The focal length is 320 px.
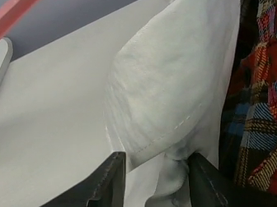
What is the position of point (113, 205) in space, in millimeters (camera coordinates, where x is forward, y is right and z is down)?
(110, -9, 35)

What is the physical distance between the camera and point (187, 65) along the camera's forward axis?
115 millimetres

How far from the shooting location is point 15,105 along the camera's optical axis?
0.580 m

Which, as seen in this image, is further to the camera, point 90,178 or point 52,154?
point 52,154

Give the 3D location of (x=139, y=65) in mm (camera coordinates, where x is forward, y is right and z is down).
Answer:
(123, 1, -14)

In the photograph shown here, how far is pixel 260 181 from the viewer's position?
0.121 m

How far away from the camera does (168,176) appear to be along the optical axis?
5.18 inches

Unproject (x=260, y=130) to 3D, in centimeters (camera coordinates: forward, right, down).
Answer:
(13.9, 5.4, 1.2)

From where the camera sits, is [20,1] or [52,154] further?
[52,154]

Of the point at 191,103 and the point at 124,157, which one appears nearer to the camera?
the point at 191,103

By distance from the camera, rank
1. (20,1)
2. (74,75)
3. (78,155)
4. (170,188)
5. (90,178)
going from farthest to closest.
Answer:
(74,75) > (78,155) > (20,1) > (170,188) > (90,178)

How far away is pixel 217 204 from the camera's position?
8.3 cm

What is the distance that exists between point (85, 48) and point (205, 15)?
0.537 metres

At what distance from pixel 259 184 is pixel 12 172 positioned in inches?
18.75

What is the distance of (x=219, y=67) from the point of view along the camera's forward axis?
11.9 centimetres

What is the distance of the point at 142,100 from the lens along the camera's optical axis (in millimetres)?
124

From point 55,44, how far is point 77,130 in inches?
7.61

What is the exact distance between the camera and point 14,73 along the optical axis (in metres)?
0.613

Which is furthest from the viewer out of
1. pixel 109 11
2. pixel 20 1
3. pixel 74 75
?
pixel 109 11

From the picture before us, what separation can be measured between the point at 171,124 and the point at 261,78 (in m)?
0.053

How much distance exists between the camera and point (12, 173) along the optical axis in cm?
51.9

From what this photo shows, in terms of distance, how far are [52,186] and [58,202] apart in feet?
1.456

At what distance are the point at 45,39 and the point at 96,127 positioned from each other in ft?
0.809
